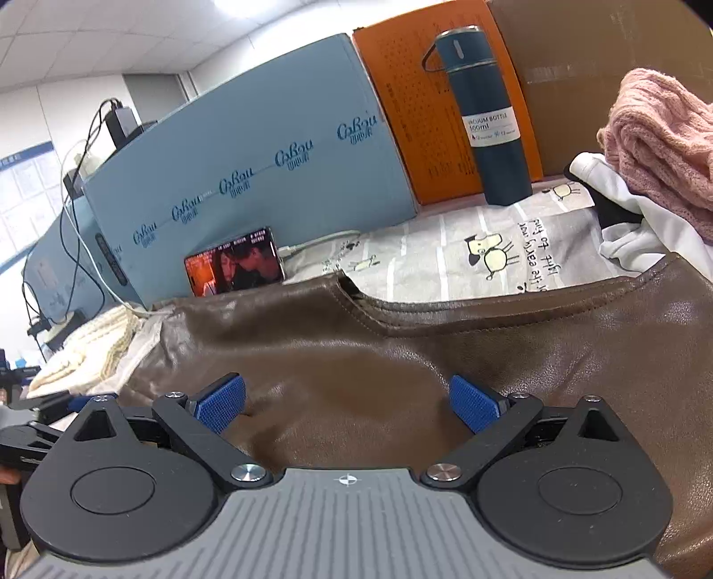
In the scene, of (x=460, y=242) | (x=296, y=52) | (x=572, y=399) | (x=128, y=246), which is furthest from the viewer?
(x=128, y=246)

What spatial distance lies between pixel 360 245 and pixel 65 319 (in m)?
0.685

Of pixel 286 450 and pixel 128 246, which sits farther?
pixel 128 246

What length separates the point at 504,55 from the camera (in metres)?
0.313

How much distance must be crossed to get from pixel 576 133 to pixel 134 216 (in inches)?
25.78

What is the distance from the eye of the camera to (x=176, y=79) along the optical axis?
10.370ft

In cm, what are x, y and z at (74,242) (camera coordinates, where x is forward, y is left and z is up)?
(45.6, 50.2, 9.8)

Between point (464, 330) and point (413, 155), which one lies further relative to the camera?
point (413, 155)

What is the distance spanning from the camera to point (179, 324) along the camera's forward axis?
0.303 meters

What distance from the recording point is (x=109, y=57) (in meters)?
1.862

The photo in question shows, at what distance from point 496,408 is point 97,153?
2.483ft

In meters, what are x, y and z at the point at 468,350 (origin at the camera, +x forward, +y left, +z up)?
(0.171, -0.066, -0.030)

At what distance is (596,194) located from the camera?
19.0 centimetres

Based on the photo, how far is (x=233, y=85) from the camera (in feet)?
1.147

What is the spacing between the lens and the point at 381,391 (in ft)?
0.574

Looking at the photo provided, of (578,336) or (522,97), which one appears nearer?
(578,336)

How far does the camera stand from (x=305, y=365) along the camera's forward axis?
213 mm

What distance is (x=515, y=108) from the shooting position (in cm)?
34.8

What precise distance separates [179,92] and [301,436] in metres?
4.538

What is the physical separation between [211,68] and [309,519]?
4.681m

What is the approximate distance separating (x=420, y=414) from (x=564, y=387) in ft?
0.241

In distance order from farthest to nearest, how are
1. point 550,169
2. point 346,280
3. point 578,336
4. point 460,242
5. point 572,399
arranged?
1. point 550,169
2. point 460,242
3. point 346,280
4. point 578,336
5. point 572,399

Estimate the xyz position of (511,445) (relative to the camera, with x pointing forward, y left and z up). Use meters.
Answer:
(0.064, -0.038, -0.034)
